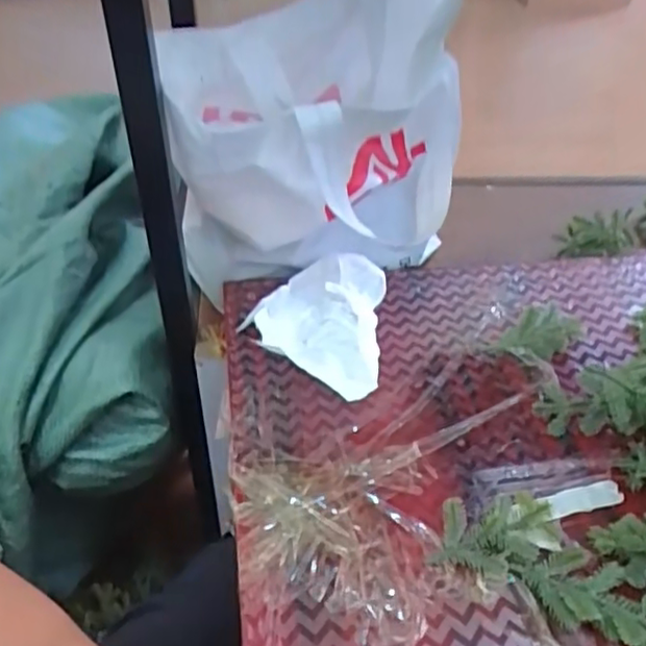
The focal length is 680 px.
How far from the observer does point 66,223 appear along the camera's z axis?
66.1 cm

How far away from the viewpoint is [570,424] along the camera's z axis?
0.499 meters

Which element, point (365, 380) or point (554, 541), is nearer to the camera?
point (554, 541)

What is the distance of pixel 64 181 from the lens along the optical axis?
2.321ft

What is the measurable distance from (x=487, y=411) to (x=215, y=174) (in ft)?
0.875

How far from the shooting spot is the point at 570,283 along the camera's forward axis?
63.2 cm

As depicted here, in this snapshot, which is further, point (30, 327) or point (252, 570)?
point (30, 327)

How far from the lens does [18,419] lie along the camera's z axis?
608 mm

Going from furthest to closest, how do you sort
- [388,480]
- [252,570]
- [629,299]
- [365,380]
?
[629,299] → [365,380] → [388,480] → [252,570]

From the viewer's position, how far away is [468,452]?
481 millimetres

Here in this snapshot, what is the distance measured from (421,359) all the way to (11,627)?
346 mm

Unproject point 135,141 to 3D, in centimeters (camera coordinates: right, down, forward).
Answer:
(-12.3, -11.9, 44.4)

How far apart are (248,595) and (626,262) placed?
1.607ft

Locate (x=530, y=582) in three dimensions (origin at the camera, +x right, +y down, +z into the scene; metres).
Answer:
(0.126, 0.158, 0.410)

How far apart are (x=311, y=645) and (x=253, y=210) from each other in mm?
314

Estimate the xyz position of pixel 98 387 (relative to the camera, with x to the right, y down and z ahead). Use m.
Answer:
(-0.205, 0.058, 0.617)

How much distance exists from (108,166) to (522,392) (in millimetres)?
520

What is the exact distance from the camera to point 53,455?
2.085ft

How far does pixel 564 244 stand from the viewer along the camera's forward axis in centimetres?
73.8

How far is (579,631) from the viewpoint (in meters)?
0.394

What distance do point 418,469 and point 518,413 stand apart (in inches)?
3.85

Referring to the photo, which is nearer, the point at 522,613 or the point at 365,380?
the point at 522,613

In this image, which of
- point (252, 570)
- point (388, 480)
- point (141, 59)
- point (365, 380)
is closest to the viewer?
point (141, 59)
